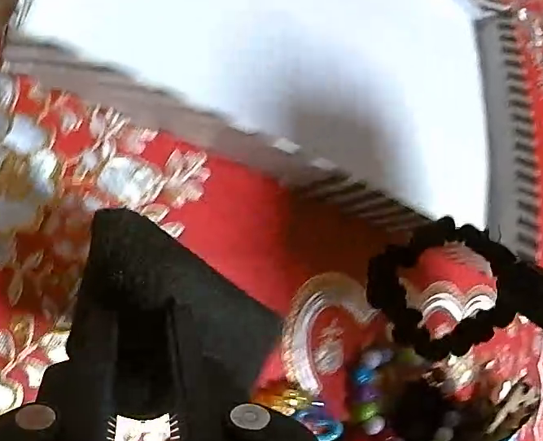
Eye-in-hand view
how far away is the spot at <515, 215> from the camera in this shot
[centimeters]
33.6 cm
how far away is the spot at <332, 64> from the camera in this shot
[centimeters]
28.1 cm
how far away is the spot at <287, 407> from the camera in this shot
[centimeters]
21.8 cm
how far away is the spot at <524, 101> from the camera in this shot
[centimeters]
34.9 cm
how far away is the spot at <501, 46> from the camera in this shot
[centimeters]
36.8 cm
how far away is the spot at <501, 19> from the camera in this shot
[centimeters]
36.9 cm
